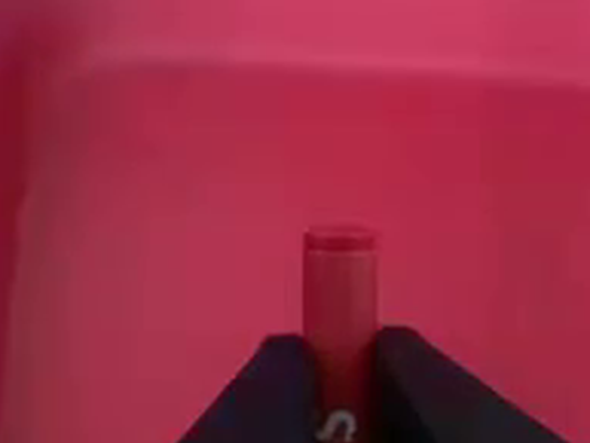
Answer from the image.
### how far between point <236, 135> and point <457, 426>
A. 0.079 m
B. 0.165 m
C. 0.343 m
A.

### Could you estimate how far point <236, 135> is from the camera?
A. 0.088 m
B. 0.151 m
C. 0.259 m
B.

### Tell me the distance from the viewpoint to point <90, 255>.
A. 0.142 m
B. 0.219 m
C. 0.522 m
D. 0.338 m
A.

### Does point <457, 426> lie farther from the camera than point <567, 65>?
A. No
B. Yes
A.

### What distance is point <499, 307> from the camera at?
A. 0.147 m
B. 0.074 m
A.

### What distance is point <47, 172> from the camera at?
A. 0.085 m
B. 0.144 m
B.

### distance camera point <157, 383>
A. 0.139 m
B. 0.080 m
A.

